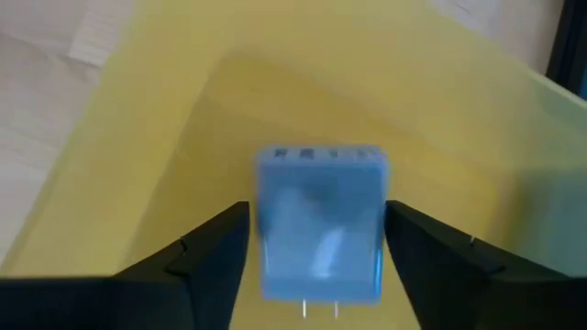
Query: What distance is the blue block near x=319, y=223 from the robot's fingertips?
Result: 1.6 centimeters
